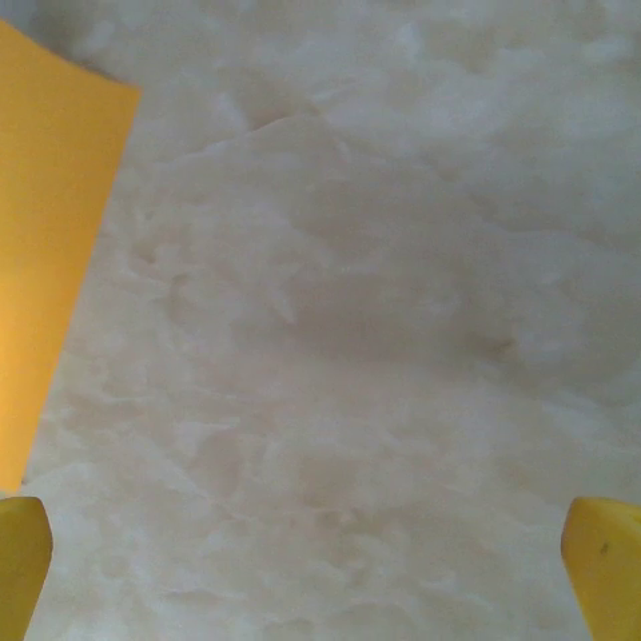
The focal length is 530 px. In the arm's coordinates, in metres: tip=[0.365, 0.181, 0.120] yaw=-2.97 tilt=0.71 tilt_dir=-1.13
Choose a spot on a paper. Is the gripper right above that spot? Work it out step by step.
Paper: at (4, 254)
Going straight down, the gripper lands at: (370, 484)
Gap right in the picture ≈ -0.151 m
Gap up in the picture ≈ 0.095 m
Picture right, in the arm's axes = (cos(yaw), sin(yaw)) = (cos(-2.97), sin(-2.97)) = (-0.985, -0.171)
Picture up, in the arm's axes = (-sin(yaw), cos(yaw)) = (0.171, -0.985)
Move = gap right × picture right + gap up × picture up = -0.151 × (-0.985, -0.171) + 0.095 × (0.171, -0.985) = (0.165, -0.068) m
New position = tip + move = (0.365, 0.181) + (0.165, -0.068) = (0.530, 0.113) m
Length of the move = √(0.165² + (-0.068)²) = 0.178 m
Lined up (within 0.02 m)? 0.178 ≥ 0.02, so no
